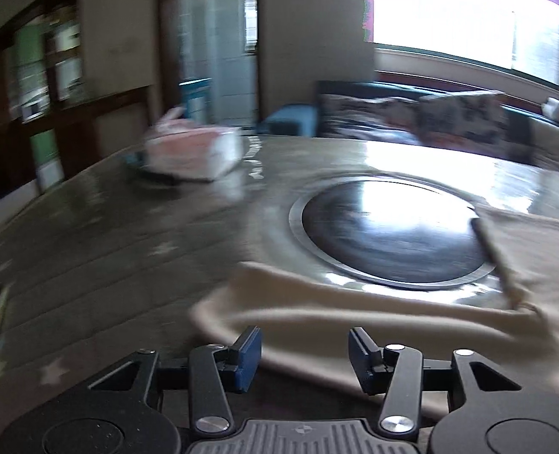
Measured from the camera, the farther of pixel column 333, row 27 and pixel column 505, row 226 is pixel column 333, row 27.
For pixel column 516, row 90 versus pixel column 443, row 313, the deeper object is pixel column 516, row 90.
The z-distance from the camera to pixel column 125, row 16 is one hundred eighty-eight centimetres.
Comparing how far pixel column 221, row 53 and pixel column 488, row 388 are from the camera, the farther is pixel column 221, row 53.
